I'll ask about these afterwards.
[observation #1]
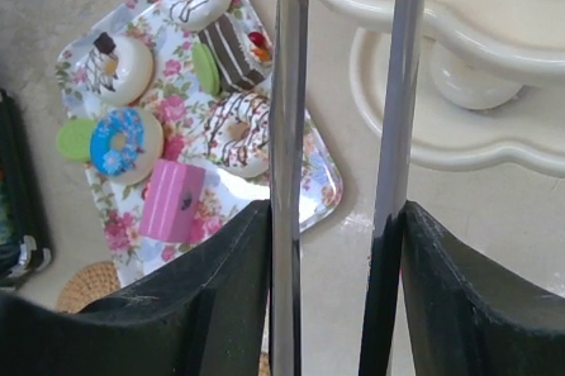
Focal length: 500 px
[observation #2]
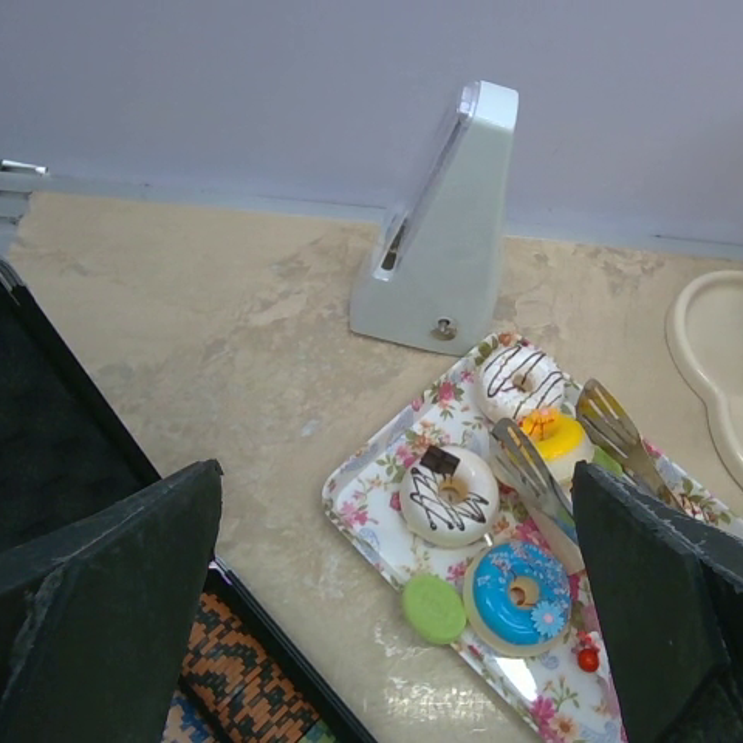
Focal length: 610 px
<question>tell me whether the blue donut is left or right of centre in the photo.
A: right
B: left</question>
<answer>A: right</answer>
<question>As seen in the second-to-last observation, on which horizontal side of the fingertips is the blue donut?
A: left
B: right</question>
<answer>A: left</answer>
